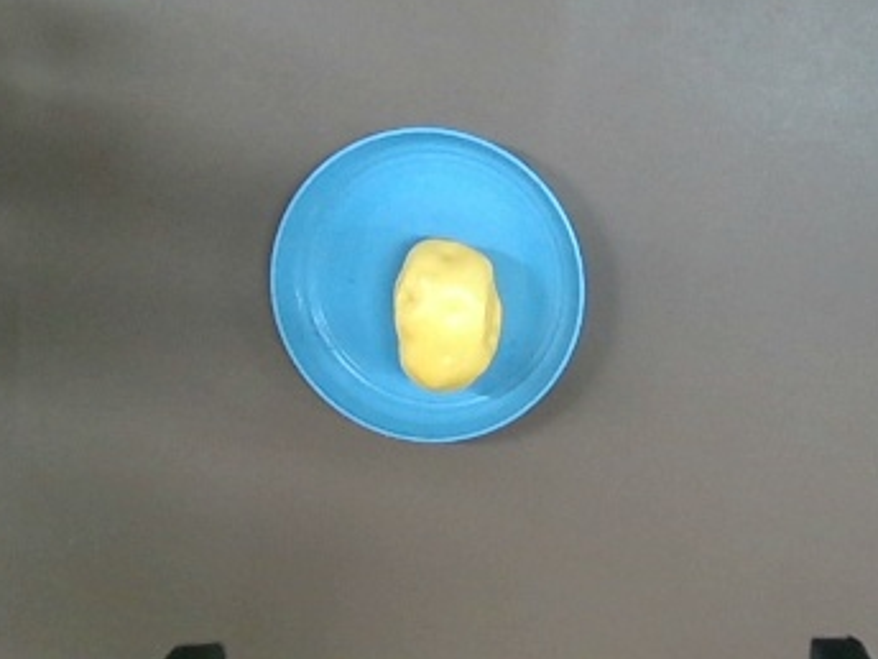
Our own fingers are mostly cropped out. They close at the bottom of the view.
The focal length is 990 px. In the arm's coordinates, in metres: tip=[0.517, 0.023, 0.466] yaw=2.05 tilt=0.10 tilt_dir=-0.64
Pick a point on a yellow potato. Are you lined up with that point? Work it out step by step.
Yellow potato: pixel (445, 300)
Where the gripper would land: (631, 272)
Error right in the image: about -0.107 m
Error up in the image: about -0.010 m
Image right, in the arm's axes = (cos(yaw), sin(yaw)) = (cos(2.05), sin(2.05)) = (-0.461, 0.887)
Image up, in the arm's axes = (-sin(yaw), cos(yaw)) = (-0.887, -0.461)
Move = error right * image right + error up * image up = -0.107 * (-0.461, 0.887) + (-0.010) * (-0.887, -0.461) = (0.058, -0.090) m
Target = tip + move = (0.517, 0.023) + (0.058, -0.090) = (0.575, -0.067) m
Distance to move = sqrt(0.058^2 + (-0.090)^2) = 0.107 m
Lined up (within 0.02 m)? 0.107 >= 0.02, so no
